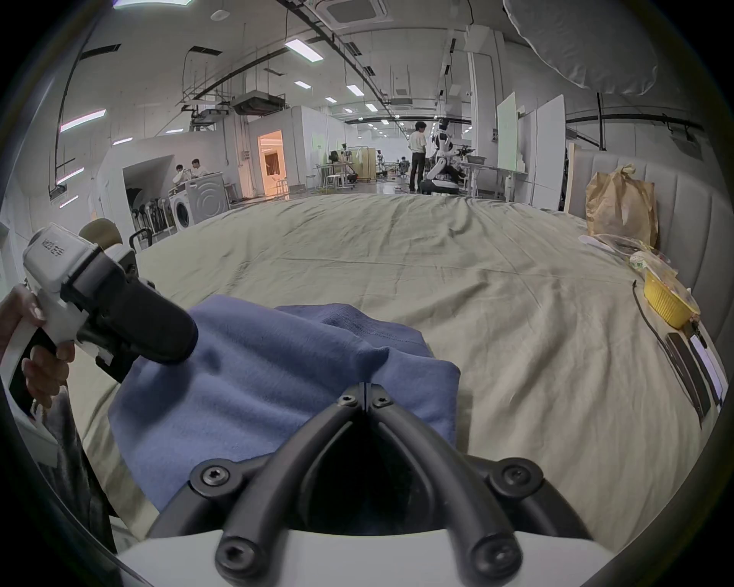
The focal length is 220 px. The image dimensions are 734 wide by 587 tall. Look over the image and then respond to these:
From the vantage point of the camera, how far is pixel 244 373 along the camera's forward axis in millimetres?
127

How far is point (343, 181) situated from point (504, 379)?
233.59 inches

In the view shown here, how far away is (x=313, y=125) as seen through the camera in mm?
5525

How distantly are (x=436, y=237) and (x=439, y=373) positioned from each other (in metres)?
0.30

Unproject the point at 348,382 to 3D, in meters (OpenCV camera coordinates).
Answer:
(-0.012, 0.057, 0.131)

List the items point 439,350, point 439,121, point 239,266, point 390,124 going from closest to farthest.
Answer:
point 439,350 → point 239,266 → point 439,121 → point 390,124

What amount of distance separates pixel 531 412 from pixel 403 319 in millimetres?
128

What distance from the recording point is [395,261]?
29.0cm

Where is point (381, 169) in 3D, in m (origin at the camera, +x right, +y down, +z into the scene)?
(0.441, -3.923, 6.106)

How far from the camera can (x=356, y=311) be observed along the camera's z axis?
18.1 cm

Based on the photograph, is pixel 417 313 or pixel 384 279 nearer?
pixel 417 313

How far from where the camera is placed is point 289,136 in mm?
5389

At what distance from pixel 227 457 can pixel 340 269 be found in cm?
23.4

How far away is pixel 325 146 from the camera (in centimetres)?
620.9

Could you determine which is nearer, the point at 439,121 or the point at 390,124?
the point at 439,121

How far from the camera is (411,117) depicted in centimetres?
524.8

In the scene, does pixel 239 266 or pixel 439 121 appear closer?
pixel 239 266

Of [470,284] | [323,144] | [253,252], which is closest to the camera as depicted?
[470,284]

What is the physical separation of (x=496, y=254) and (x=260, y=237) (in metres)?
0.47

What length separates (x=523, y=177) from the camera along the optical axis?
8.847ft

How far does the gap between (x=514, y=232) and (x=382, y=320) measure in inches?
16.80

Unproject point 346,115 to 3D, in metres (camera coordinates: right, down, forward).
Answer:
(-0.685, -5.904, 5.576)

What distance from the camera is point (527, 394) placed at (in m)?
0.11
